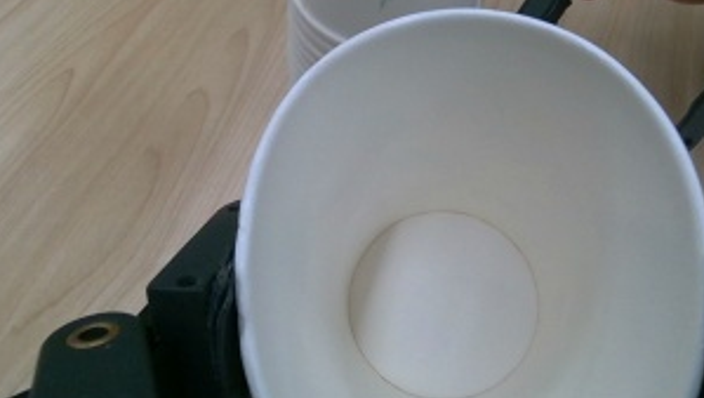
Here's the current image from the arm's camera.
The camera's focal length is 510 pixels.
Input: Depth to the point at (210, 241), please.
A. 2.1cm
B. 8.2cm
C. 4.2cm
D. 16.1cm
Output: B. 8.2cm
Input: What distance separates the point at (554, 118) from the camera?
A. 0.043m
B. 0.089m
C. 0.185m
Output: B. 0.089m
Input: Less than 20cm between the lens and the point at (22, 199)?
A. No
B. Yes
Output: A. No
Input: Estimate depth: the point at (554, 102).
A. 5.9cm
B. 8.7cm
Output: B. 8.7cm
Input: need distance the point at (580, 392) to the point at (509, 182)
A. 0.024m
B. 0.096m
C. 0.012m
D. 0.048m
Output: D. 0.048m
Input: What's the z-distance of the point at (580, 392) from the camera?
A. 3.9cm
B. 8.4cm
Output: B. 8.4cm
